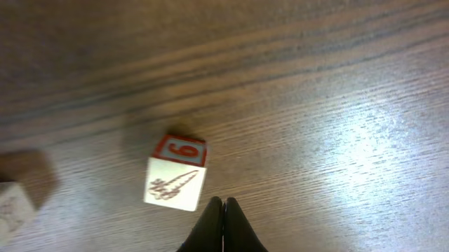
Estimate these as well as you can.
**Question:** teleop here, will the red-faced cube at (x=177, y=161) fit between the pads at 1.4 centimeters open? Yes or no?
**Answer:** No.

